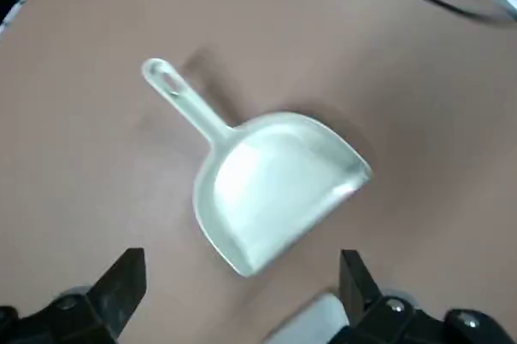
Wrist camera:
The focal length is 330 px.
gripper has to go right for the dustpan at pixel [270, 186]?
Yes
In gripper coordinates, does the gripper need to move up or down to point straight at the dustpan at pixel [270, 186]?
Down
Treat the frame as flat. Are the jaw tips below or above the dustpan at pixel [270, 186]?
Below
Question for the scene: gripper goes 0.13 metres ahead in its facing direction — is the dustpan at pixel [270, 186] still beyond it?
Yes
